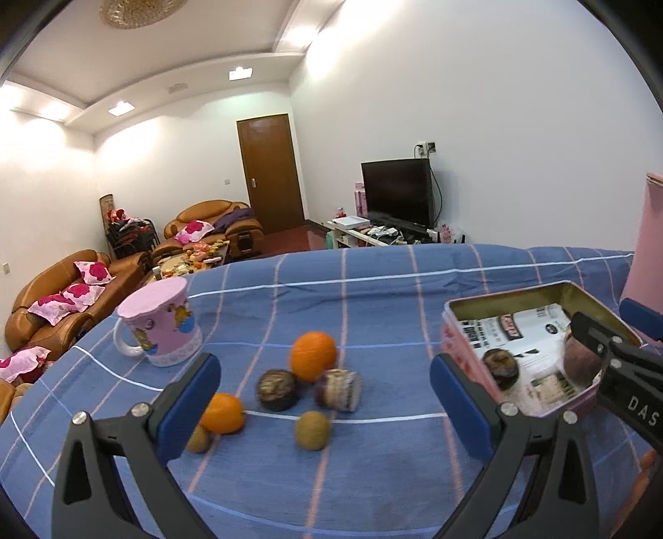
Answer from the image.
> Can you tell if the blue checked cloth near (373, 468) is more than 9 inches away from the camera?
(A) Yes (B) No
B
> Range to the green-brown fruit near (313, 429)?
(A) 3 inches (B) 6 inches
B
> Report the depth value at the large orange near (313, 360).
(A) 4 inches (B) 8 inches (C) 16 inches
B
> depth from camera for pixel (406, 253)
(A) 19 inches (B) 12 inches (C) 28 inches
B
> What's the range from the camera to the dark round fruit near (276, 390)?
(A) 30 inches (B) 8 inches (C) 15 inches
B
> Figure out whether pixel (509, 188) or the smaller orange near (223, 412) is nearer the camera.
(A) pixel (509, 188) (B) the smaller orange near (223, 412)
B
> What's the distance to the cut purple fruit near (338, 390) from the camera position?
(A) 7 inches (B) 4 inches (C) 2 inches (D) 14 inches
A
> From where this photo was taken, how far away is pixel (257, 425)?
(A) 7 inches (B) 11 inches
A
